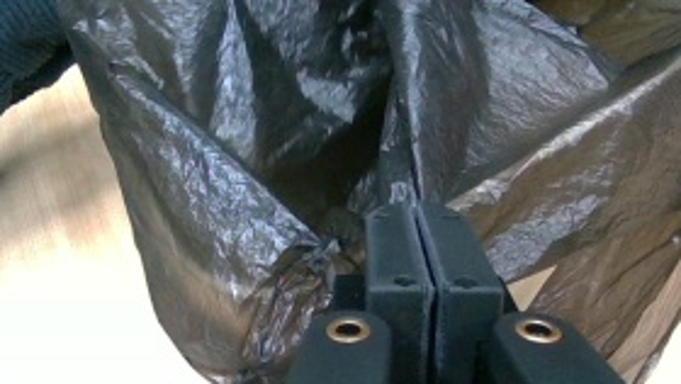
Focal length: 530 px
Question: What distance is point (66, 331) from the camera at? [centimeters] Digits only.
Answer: 27.1

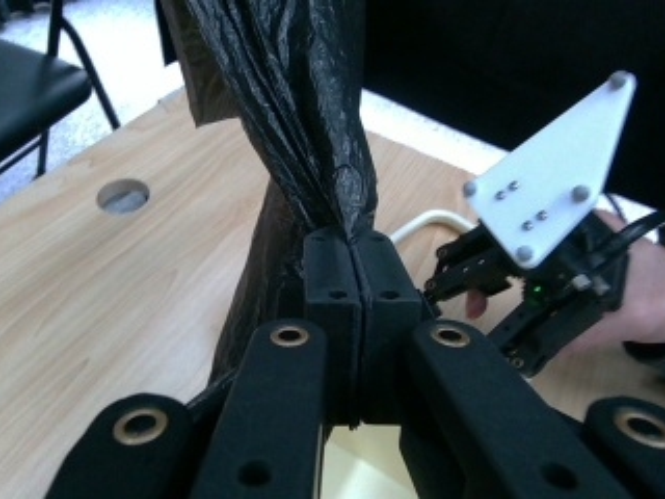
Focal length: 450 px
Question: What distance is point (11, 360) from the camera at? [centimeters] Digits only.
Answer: 30.5

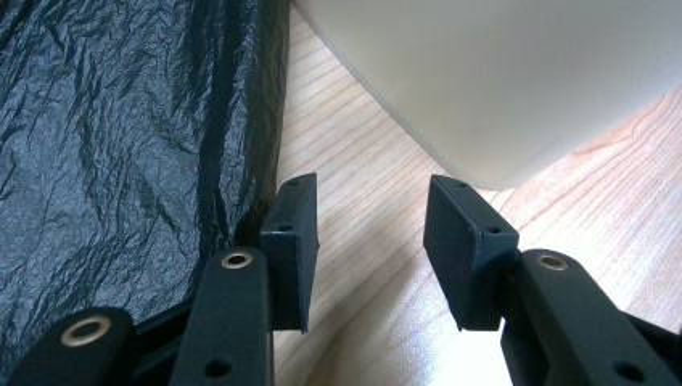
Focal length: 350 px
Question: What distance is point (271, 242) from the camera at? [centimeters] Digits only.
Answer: 7.2

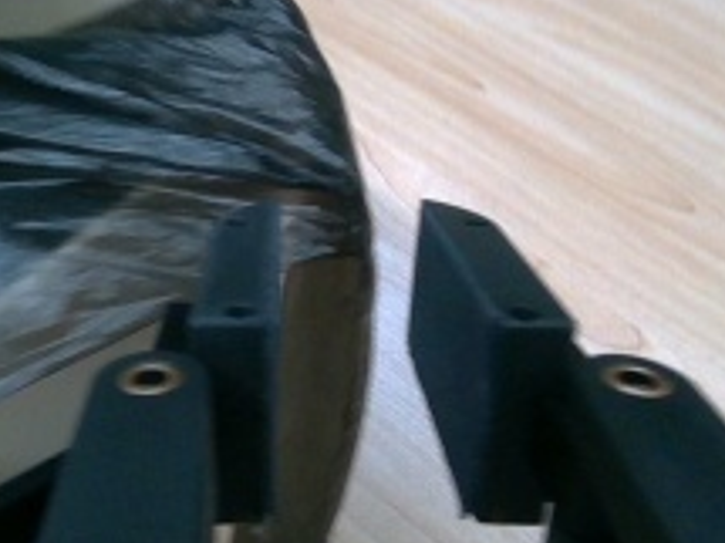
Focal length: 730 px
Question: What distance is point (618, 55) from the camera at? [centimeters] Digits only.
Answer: 34.1

